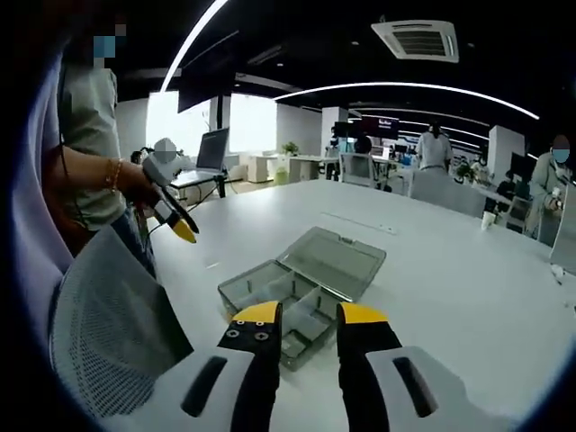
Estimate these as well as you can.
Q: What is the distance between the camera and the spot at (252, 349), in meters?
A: 0.062
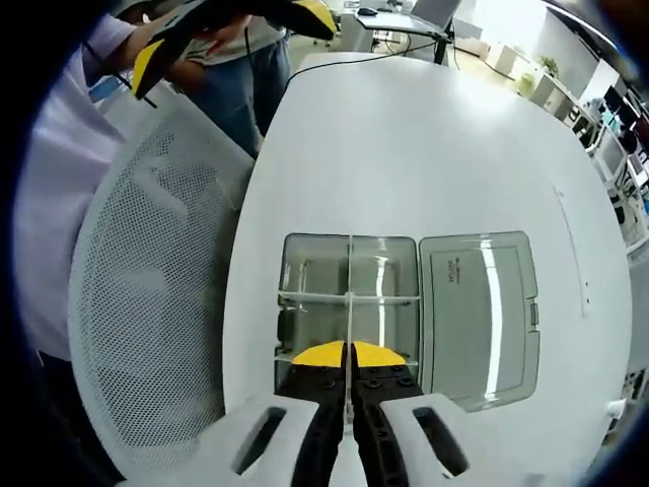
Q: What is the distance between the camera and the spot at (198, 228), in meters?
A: 0.216
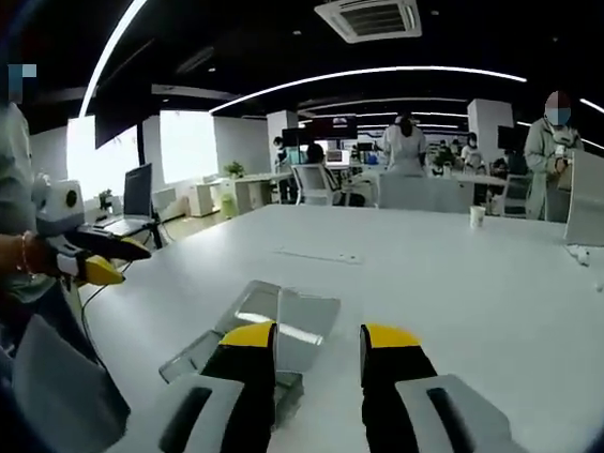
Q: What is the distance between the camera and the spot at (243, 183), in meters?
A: 4.204
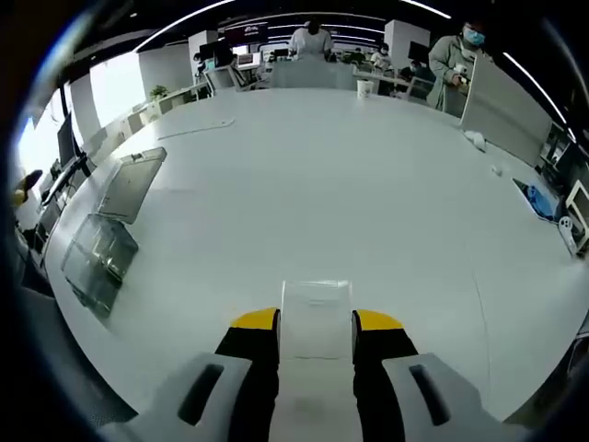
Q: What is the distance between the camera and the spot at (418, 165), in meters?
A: 0.304
